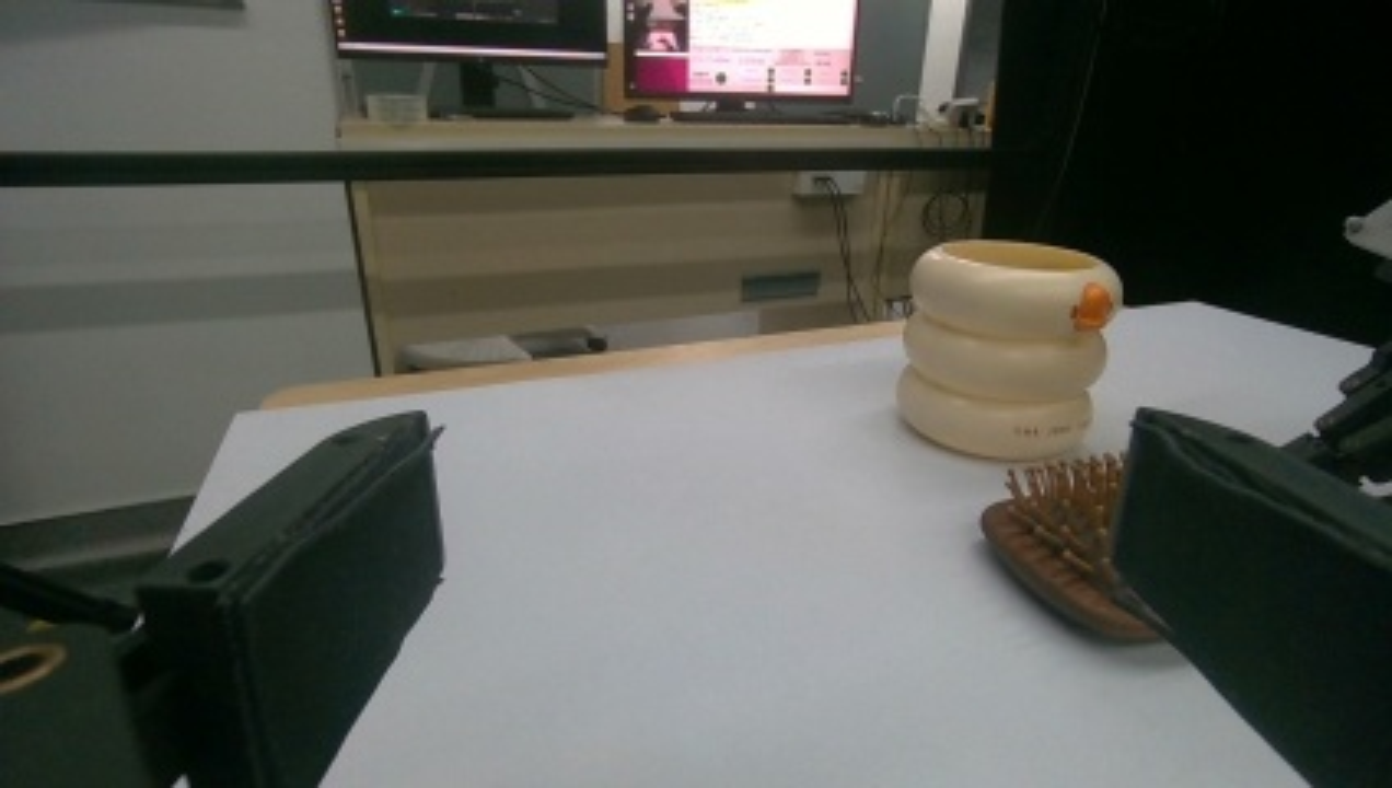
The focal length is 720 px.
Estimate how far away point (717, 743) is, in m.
0.203
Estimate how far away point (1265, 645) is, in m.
0.070
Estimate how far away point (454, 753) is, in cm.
19.8
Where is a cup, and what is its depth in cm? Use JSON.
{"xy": [1006, 346], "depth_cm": 34.5}
